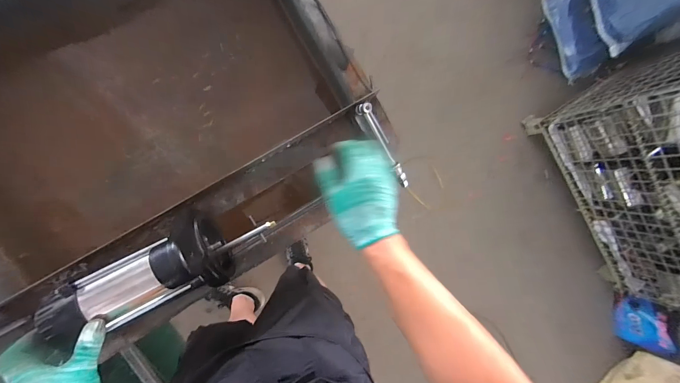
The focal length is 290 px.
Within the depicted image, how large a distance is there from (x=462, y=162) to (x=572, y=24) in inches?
29.44

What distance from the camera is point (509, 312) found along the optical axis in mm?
1845

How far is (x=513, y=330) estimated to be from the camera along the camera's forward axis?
6.033 ft

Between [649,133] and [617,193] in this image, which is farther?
[617,193]

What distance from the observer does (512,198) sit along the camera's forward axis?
162.4 centimetres

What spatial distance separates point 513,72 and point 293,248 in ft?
4.454

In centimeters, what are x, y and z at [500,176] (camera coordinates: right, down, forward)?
(89.9, -8.3, 160.9)

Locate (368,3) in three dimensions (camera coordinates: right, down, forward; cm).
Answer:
(12.4, -82.2, 125.4)

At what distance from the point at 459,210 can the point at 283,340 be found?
1569 millimetres

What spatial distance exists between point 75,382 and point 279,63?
73.4cm

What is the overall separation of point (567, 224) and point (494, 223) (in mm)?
359

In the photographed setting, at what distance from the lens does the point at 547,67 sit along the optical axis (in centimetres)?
138.2

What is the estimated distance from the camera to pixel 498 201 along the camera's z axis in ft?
5.490

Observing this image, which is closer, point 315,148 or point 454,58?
point 315,148

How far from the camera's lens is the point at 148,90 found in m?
0.625

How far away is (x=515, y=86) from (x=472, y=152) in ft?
1.227

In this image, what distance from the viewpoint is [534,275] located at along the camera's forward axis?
170.4cm

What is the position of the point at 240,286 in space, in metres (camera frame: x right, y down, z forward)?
(-0.418, 0.398, 1.207)

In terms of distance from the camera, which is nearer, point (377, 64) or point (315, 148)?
point (315, 148)

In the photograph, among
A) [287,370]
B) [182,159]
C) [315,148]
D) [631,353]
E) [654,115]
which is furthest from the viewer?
[631,353]

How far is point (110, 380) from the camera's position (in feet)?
3.548

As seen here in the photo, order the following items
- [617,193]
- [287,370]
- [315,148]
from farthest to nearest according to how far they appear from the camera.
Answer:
[617,193] → [315,148] → [287,370]

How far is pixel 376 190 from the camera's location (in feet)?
1.269
